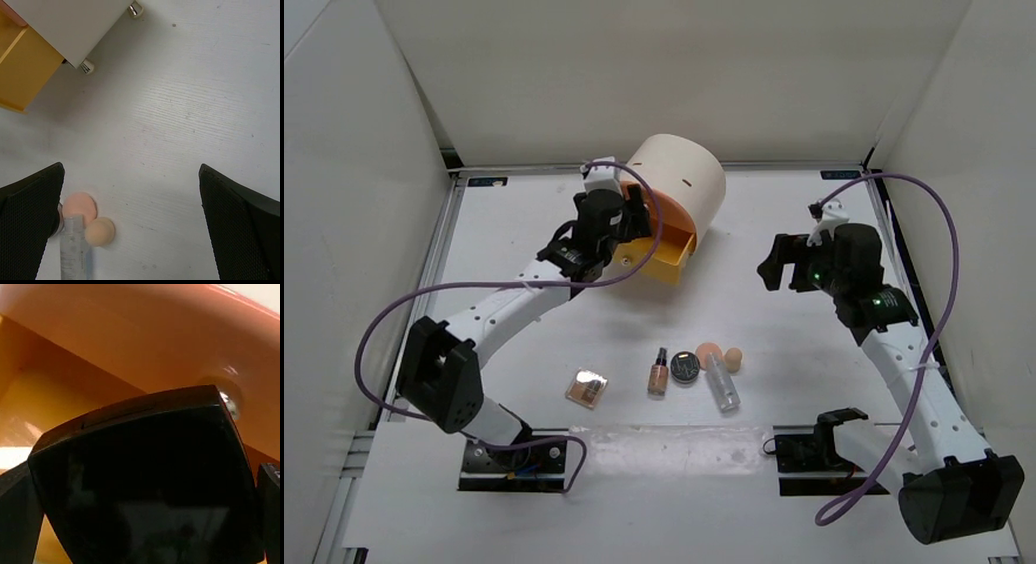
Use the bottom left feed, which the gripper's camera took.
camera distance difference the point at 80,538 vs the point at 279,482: 2 centimeters.
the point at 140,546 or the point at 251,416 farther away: The point at 251,416.
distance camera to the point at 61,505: 14 centimeters.
